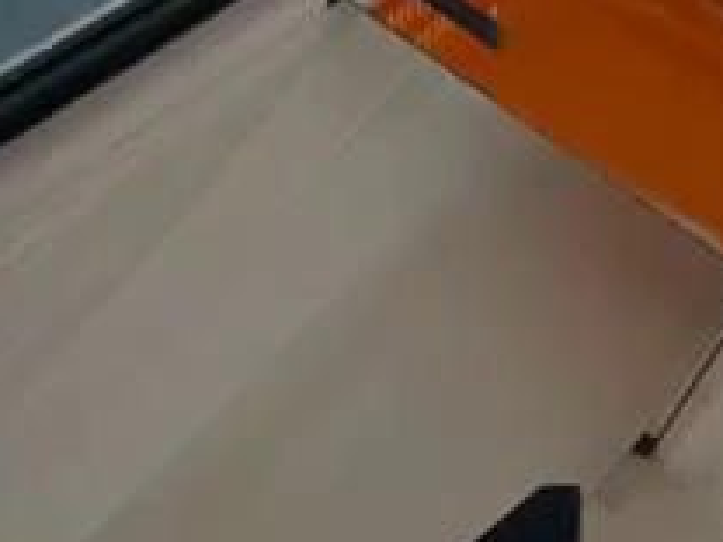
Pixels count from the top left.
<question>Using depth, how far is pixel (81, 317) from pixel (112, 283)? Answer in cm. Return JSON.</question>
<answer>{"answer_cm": 1.5}</answer>
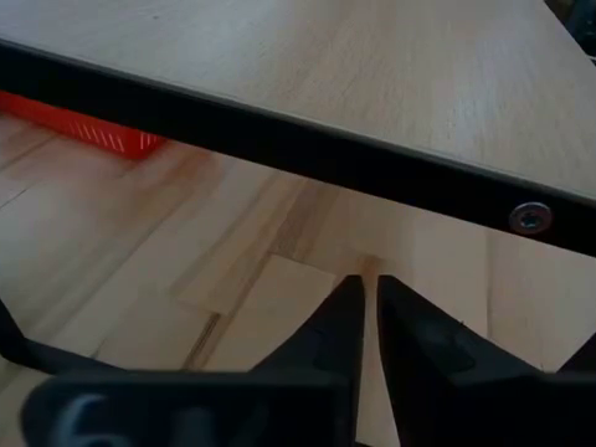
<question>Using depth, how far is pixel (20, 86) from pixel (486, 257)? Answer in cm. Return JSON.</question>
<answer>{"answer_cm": 26.0}</answer>
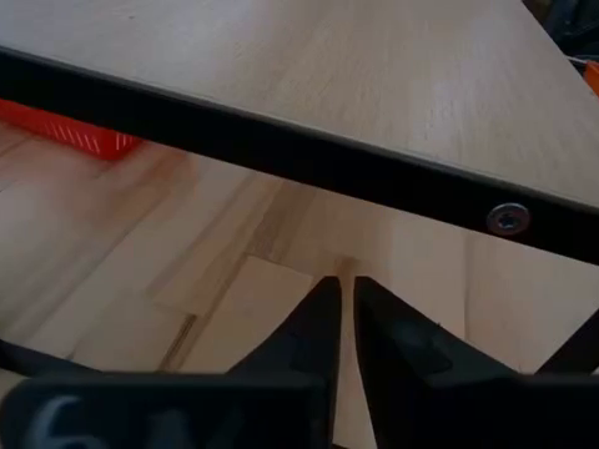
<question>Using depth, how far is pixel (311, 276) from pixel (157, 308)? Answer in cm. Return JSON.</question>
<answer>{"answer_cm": 8.6}</answer>
